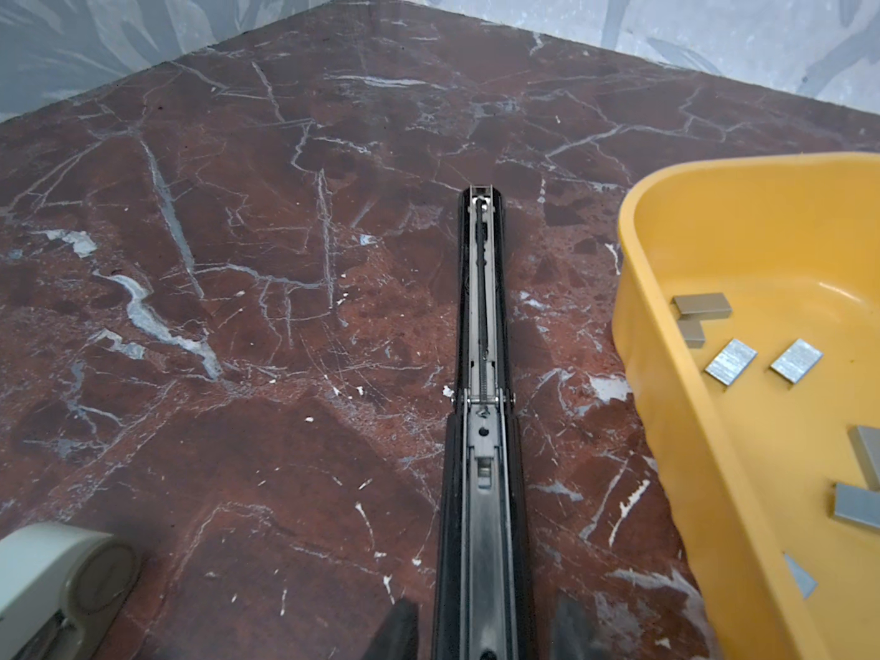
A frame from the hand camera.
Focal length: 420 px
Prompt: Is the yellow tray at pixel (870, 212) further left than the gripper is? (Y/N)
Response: N

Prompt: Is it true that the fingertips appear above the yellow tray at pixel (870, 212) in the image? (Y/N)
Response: N

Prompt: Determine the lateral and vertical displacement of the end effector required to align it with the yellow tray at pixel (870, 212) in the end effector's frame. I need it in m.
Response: right: 0.189, up: 0.063

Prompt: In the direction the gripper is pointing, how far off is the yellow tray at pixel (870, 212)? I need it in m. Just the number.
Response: 0.149

